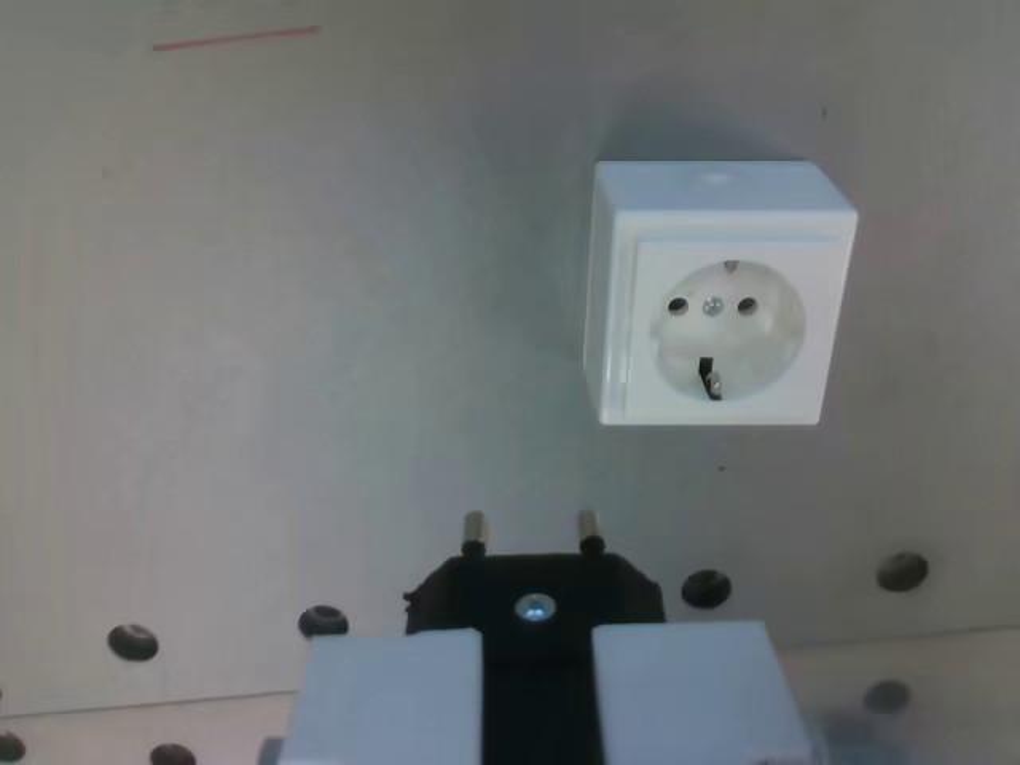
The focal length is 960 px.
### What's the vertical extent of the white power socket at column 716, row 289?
53 mm

